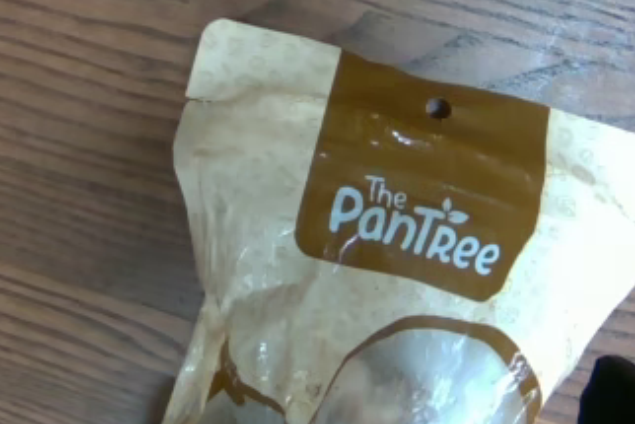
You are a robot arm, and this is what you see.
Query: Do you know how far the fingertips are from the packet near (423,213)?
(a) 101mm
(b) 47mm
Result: a
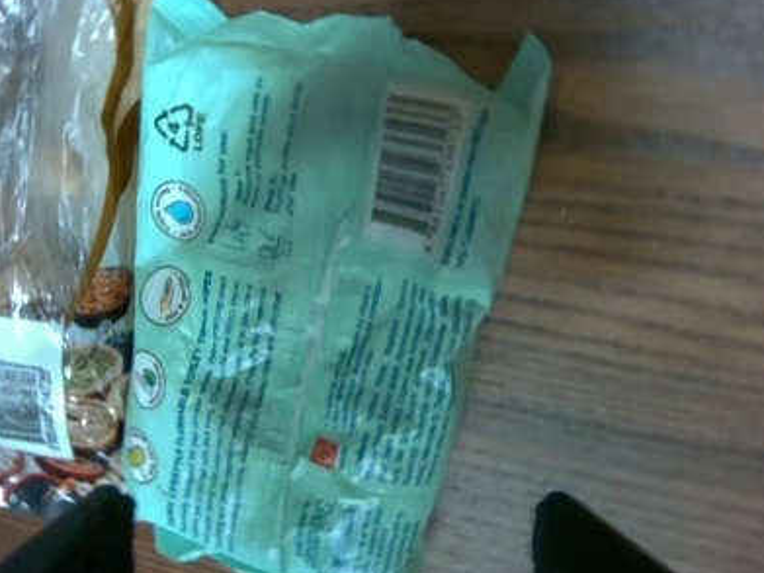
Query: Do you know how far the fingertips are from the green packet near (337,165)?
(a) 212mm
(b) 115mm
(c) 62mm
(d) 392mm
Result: c
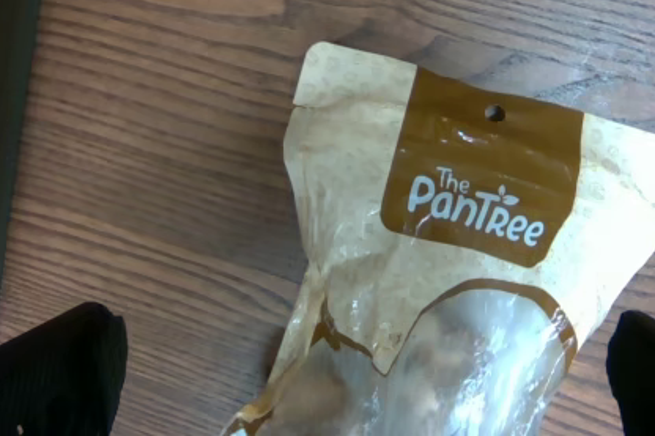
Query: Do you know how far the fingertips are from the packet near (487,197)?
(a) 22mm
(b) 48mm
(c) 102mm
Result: c
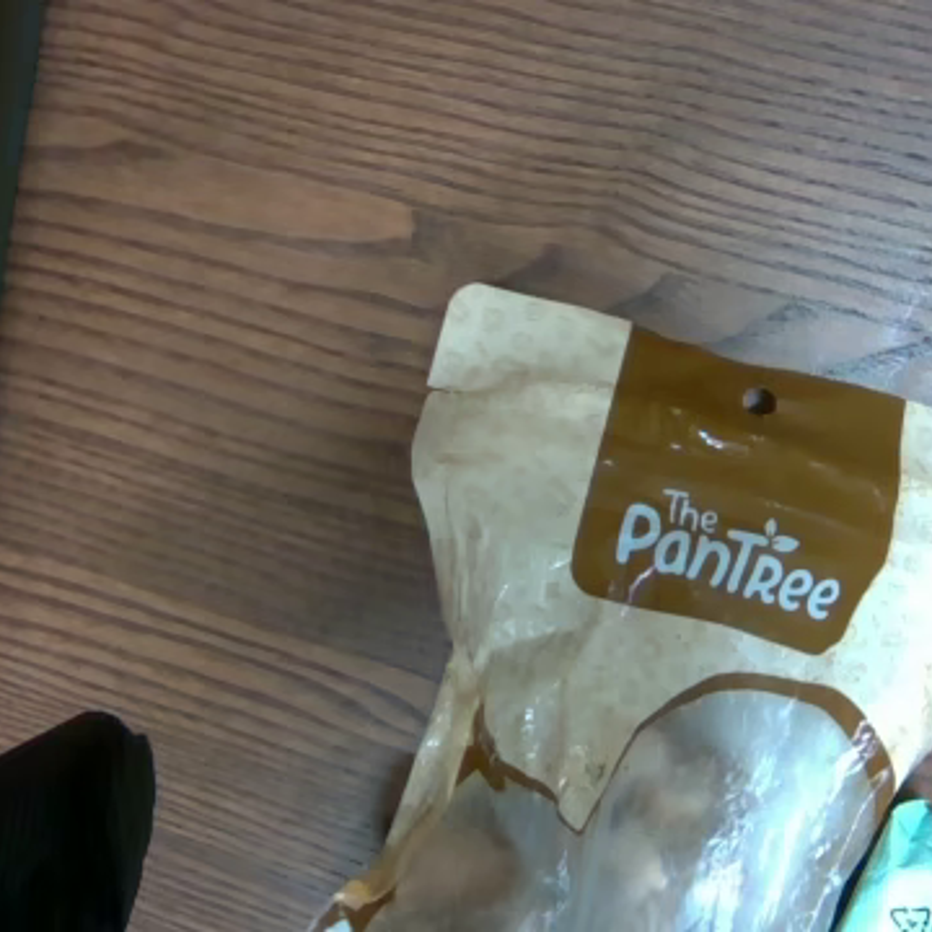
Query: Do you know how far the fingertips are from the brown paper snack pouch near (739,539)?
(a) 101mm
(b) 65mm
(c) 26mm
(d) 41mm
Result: a
